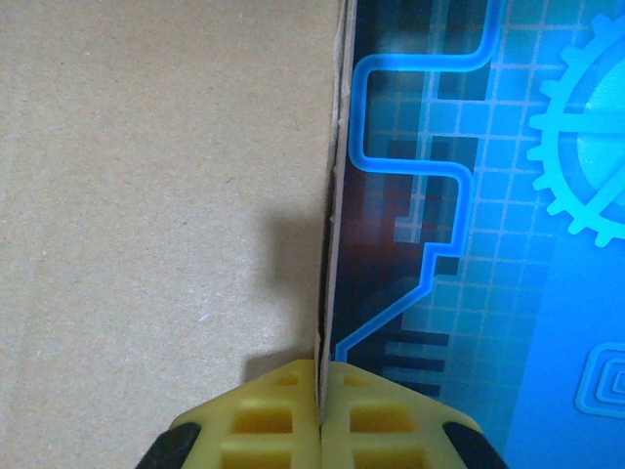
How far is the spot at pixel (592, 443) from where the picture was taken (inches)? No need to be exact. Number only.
21
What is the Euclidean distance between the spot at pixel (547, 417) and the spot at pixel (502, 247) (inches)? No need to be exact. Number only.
11
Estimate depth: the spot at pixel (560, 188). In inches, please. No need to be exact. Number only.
17
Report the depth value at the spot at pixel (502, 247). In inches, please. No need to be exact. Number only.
19
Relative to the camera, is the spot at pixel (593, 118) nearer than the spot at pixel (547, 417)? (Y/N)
Y
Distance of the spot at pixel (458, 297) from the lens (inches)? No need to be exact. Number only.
20
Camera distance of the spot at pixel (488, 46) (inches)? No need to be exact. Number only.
16
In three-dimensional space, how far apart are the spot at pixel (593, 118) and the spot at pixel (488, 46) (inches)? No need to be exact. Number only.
6
